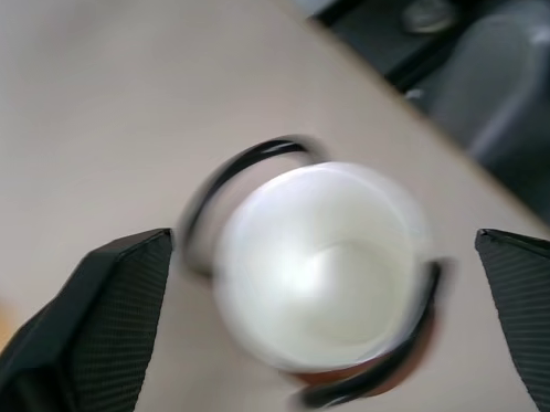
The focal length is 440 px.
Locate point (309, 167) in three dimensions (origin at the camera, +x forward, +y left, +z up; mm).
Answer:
(167, -13, 15)

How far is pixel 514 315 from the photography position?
0.089 meters

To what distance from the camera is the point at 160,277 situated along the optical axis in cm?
9.4

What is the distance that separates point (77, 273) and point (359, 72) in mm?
263

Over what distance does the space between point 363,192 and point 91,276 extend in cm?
12.0

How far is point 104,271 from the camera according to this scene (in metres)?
0.071

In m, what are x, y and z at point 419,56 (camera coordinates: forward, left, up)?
(0.942, -0.313, 0.324)

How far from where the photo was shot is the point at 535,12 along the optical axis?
380 millimetres

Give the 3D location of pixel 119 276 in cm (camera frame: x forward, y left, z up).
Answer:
(7.1, 2.5, -1.2)

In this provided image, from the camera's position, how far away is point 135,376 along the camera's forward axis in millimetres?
77

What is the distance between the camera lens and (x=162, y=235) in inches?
3.87

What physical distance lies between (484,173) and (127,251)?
0.766 feet

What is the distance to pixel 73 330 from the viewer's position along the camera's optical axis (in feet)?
0.197

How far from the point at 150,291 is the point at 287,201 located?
0.316 ft

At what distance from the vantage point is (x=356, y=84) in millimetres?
295

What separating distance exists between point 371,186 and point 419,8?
983 mm

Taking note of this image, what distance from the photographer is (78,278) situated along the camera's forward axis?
0.231 ft
